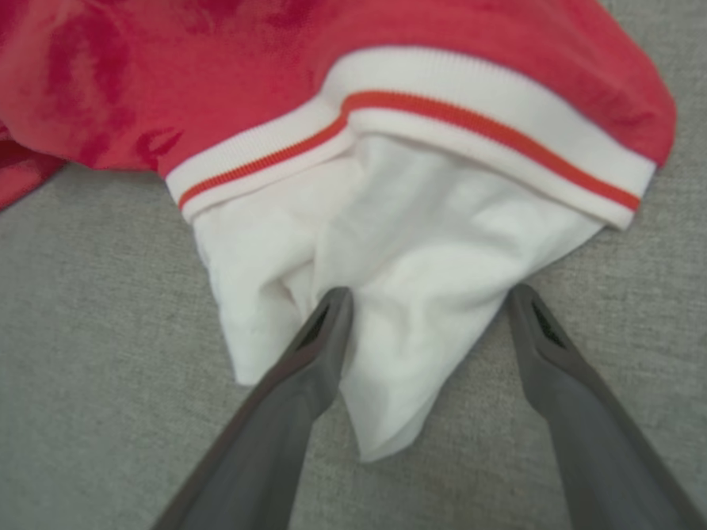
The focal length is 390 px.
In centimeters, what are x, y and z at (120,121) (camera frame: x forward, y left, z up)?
(13.3, 7.3, 4.5)

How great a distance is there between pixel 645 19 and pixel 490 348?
0.10m

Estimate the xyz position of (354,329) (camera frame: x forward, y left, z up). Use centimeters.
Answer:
(10.1, -0.1, -1.7)

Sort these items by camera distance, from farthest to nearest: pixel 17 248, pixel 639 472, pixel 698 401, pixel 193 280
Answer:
pixel 17 248
pixel 193 280
pixel 698 401
pixel 639 472

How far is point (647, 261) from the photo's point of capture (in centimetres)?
8.2

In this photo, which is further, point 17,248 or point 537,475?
point 17,248

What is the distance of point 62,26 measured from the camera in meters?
0.13

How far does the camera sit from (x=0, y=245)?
19.0cm

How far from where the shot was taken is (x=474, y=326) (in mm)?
91

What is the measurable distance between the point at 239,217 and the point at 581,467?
0.323 ft

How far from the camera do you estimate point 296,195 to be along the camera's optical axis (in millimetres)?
108

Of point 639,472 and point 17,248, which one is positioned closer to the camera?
point 639,472

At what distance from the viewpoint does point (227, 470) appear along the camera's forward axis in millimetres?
62

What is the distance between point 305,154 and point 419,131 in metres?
0.04

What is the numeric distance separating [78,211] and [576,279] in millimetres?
183

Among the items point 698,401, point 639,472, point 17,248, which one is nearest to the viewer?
point 639,472

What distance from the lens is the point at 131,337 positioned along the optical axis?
0.14 m

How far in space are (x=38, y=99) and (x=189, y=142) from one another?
0.150ft

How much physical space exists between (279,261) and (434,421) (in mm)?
56

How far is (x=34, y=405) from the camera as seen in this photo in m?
0.16

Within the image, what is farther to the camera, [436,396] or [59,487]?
[59,487]

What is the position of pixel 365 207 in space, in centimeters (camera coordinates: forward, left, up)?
(8.9, -0.3, 1.3)

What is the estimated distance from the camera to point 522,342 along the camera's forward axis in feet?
0.27
